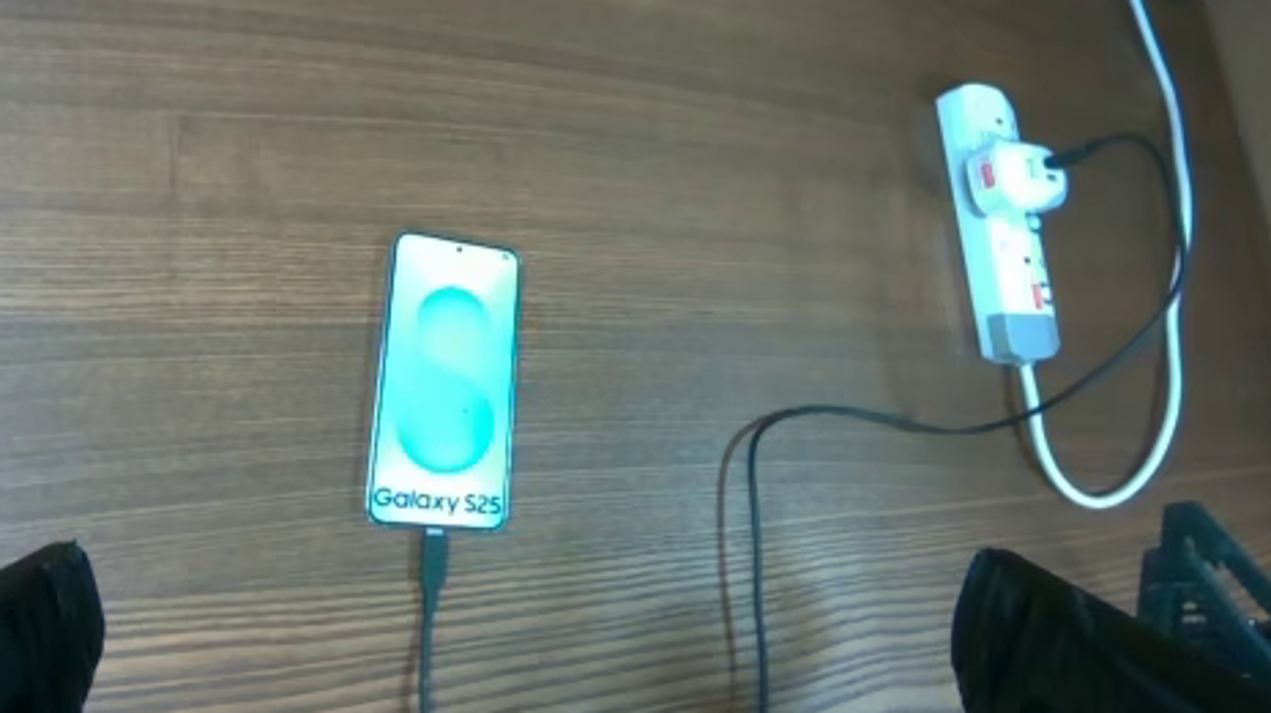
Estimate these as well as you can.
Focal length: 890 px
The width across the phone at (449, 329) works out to 7.0 cm.
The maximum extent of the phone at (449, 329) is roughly 14.5 cm.
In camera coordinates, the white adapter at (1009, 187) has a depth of 59.6 cm.
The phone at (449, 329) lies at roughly 45.0 cm from the camera.
